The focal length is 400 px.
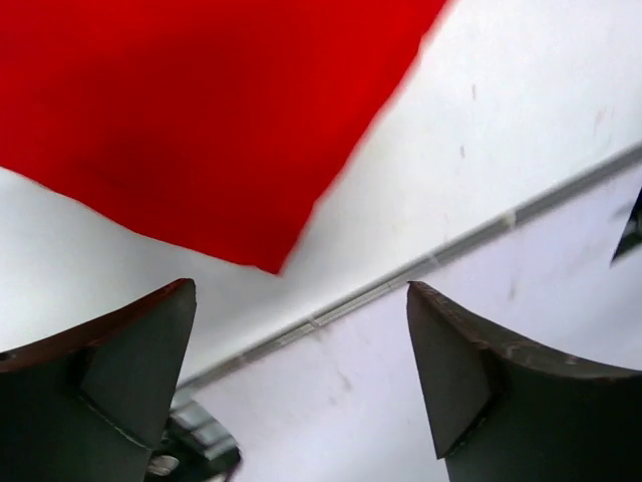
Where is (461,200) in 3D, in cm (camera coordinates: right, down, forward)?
(9.7, -2.9, 25.6)

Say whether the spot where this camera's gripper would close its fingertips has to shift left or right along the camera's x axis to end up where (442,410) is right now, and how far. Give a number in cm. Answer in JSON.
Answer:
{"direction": "right", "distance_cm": 4.1}

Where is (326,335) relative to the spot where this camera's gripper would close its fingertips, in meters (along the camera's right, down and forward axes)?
(0.015, 0.047, 0.126)

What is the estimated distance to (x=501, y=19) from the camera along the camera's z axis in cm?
19.5

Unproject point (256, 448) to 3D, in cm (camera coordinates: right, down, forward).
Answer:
(-4.7, 16.8, 32.3)

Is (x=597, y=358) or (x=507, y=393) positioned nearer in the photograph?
(x=507, y=393)

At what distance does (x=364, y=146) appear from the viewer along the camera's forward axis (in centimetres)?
20.6

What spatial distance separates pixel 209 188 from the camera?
18.6cm

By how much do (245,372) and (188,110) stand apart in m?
0.17

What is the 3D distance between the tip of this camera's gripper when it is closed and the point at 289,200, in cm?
7.0

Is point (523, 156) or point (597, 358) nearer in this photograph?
point (523, 156)

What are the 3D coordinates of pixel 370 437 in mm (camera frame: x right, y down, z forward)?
(57, 193, 393)

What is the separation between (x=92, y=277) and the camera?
0.624 ft

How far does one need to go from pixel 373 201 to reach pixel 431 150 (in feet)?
0.14

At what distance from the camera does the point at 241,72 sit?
0.16 meters

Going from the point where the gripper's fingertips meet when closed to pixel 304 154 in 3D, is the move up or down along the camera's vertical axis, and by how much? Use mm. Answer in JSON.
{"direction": "up", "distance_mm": 61}

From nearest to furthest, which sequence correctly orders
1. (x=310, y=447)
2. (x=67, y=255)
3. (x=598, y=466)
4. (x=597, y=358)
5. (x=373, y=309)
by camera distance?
(x=598, y=466) < (x=67, y=255) < (x=373, y=309) < (x=310, y=447) < (x=597, y=358)

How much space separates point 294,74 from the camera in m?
0.17

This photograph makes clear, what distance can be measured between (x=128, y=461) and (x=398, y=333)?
0.782ft

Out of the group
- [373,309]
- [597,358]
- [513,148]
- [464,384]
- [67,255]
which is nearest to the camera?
[464,384]

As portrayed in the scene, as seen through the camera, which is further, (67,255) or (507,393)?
(67,255)

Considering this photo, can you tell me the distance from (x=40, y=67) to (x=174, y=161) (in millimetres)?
56

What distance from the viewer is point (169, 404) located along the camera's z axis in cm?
12.7

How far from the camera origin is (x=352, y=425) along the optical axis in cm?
36.3

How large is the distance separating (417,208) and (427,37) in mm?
97

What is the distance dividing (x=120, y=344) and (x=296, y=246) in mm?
138

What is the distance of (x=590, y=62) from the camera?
23.2 centimetres
